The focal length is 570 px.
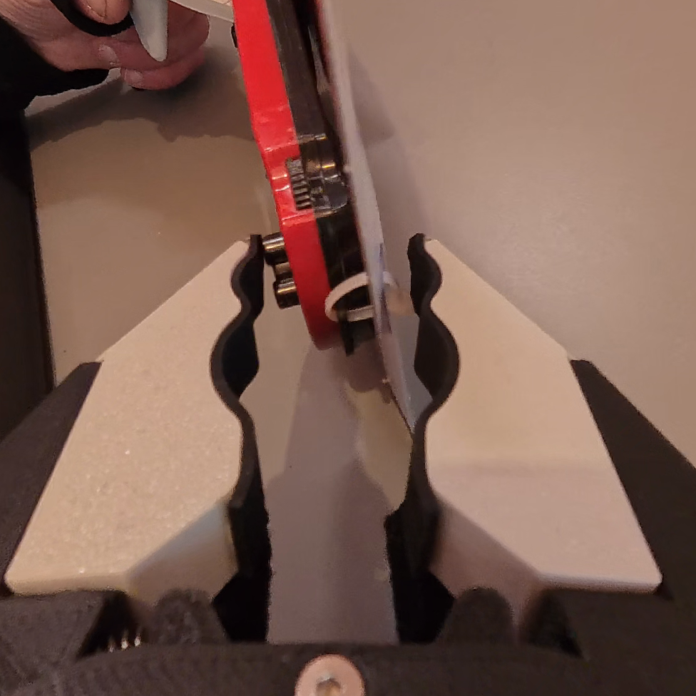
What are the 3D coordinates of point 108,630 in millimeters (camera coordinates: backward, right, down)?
(-62, -25, 29)

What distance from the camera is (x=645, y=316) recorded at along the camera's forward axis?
16.7cm

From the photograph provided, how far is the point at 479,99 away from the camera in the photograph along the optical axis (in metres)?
0.228

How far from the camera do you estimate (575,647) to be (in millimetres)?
61

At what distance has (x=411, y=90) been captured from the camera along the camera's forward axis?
24.7 centimetres

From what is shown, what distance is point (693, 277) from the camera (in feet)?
0.543

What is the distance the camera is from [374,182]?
23.2 centimetres

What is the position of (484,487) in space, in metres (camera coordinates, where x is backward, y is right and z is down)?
(-0.074, 0.017, 0.017)

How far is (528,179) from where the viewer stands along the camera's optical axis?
20.2 cm

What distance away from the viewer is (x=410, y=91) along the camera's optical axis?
24.6 centimetres

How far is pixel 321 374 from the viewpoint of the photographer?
204mm

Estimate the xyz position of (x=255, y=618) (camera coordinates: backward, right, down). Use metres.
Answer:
(-0.178, -0.027, 0.078)
